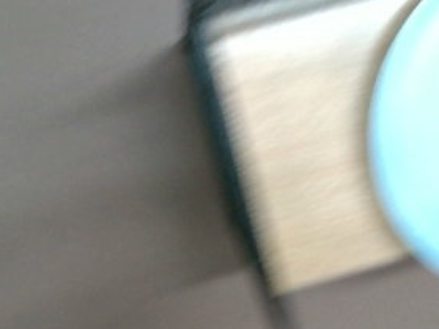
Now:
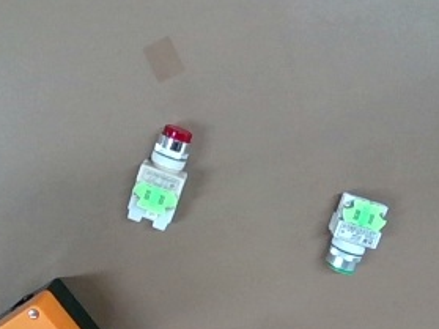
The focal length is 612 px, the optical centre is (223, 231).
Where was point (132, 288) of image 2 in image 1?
out of view
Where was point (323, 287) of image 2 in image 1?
out of view
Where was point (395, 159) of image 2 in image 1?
out of view
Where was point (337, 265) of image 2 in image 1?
out of view
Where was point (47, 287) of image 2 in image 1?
out of view
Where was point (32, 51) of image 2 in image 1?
out of view
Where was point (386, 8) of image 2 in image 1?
out of view
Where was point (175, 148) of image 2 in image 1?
out of view
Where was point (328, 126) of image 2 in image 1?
out of view
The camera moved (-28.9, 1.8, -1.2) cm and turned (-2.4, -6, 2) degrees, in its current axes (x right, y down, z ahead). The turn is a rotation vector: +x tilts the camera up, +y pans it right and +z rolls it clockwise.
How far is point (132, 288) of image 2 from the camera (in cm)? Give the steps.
In image 1: out of view, so can't triangulate
Depth by eye: about 53.9 cm
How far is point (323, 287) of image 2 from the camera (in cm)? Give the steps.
In image 1: out of view, so can't triangulate
Depth by eye: about 53.5 cm
